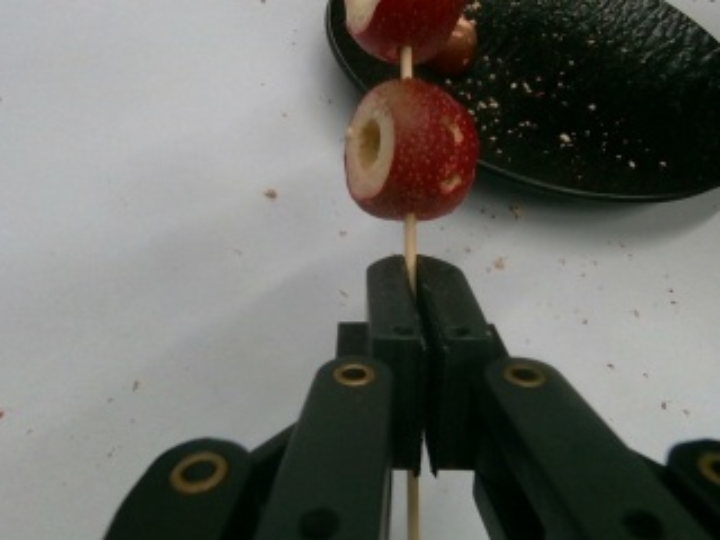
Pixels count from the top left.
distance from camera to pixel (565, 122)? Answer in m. I'd estimate 0.221 metres.
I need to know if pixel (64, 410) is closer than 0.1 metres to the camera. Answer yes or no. no
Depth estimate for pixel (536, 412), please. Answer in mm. 63 millimetres from the camera.
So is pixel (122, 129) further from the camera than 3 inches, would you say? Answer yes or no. yes
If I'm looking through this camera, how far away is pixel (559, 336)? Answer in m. It's 0.167 metres away.
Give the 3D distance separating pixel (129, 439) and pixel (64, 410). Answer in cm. Straight line: 2.0 centimetres.
